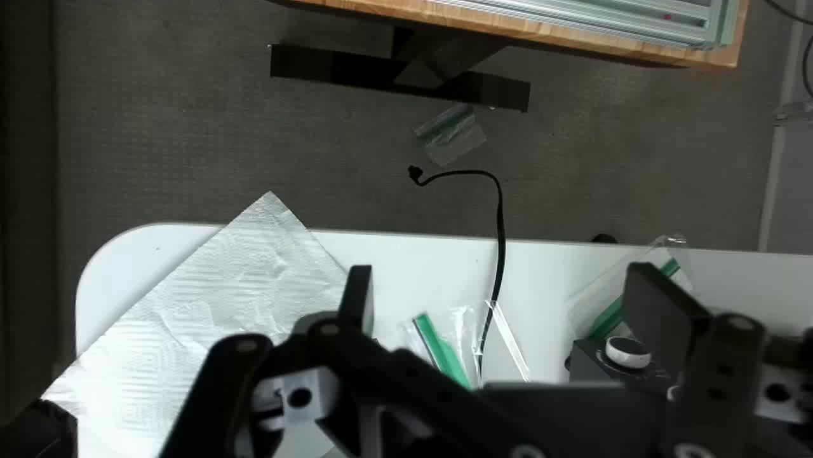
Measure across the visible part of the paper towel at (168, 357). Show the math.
True size ≈ 27.6 cm
Edge pixels: (78, 432), (315, 237)
Size in the image = √((315 − 78)² + (432 − 237)²) = 307 px
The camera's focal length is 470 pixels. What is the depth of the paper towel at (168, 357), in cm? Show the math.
Depth = focal length × true size / size in the image = 470 × 27.6 / 307 = 42.3 cm
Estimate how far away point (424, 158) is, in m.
1.256
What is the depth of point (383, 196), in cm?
124.8
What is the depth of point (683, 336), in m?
0.126
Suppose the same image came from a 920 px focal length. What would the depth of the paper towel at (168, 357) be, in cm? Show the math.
Depth = focal length × true size / size in the image = 920 × 27.6 / 307 = 82.7 cm
